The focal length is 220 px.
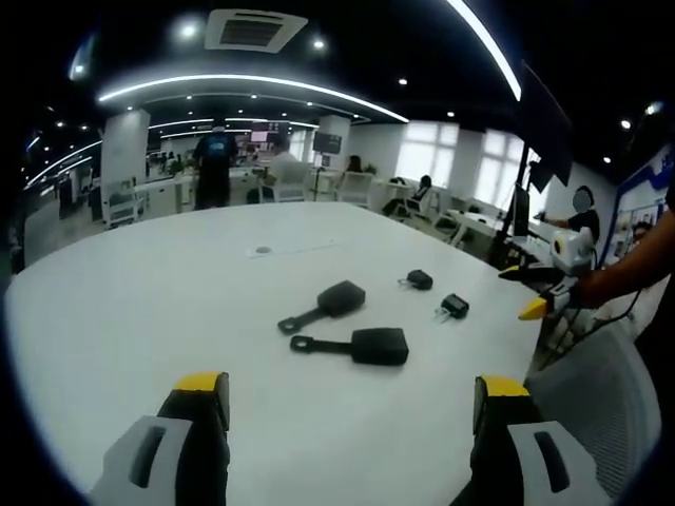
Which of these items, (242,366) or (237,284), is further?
(237,284)

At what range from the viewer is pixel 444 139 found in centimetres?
434.6

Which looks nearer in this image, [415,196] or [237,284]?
[237,284]

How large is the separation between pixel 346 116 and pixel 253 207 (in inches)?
249.95

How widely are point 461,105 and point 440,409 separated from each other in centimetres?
501.5

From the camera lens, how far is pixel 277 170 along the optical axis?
2.381 m

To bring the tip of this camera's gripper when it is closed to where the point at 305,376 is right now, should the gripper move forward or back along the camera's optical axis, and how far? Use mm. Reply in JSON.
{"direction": "forward", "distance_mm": 132}

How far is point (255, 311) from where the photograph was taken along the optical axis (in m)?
0.338

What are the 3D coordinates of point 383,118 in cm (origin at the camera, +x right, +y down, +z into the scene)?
(103.0, -436.0, 526.1)

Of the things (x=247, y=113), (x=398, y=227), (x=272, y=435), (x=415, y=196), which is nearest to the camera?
(x=272, y=435)

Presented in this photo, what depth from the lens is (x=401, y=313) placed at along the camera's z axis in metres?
0.395

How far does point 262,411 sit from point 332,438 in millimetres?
79

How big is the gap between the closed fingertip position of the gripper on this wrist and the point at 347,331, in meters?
0.222

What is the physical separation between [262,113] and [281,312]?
6.927 m

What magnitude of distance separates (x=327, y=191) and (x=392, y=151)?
314.6 centimetres

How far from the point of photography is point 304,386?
0.767 feet

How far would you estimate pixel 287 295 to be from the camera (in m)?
0.392

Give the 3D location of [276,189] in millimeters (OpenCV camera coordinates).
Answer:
(-852, -986, 2478)

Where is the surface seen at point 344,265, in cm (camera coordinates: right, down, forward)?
(-0.7, -1.4, 54.0)

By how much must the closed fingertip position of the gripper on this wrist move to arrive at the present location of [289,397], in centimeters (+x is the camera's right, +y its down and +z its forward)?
(-6.8, 8.4, 10.0)

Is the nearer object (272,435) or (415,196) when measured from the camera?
(272,435)

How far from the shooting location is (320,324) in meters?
0.340

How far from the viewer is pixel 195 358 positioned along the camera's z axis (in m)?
0.226

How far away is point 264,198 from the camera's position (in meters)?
2.559

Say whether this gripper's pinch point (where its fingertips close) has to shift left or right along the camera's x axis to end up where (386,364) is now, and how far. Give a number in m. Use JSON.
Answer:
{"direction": "right", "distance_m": 0.048}

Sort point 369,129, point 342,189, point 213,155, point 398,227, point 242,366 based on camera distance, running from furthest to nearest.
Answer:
point 369,129 → point 342,189 → point 213,155 → point 398,227 → point 242,366

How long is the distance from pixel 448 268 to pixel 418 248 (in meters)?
0.154
